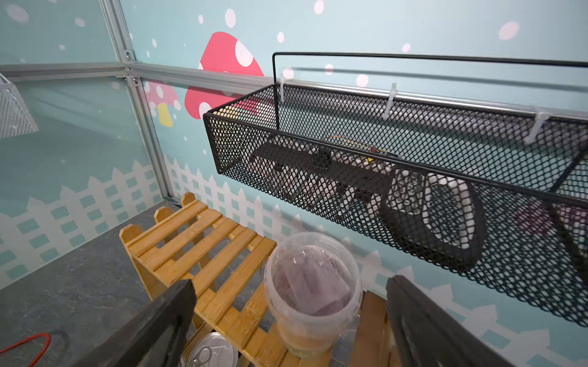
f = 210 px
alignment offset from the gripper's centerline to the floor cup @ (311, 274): right 1.5 centimetres, down 3.7 centimetres
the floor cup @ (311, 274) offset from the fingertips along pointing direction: 4.2 centimetres
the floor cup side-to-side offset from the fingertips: right 1.5 centimetres
